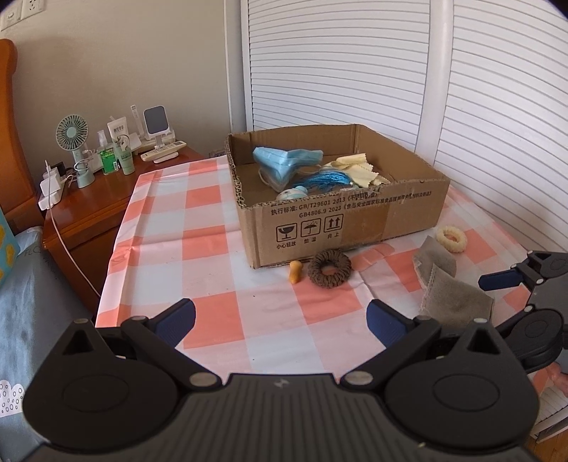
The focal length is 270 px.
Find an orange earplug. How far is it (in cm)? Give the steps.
Location: (295, 272)
Opposite edges: (295, 283), (296, 260)
Apparent size = sqrt((296 - 295)^2 + (283 - 260)^2) = 23 px
Real size ≈ 2.3 cm
Depth = focal length * real size / apparent size = 270 * 2.3 / 23 = 27.0 cm
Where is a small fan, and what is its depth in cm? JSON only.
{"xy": [72, 135], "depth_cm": 50.9}
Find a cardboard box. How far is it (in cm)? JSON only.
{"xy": [355, 227], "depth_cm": 26.8}
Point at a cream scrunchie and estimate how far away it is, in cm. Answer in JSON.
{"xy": [451, 239], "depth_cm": 29.6}
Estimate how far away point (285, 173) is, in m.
0.331
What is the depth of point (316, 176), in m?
0.370
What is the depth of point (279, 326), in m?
0.221
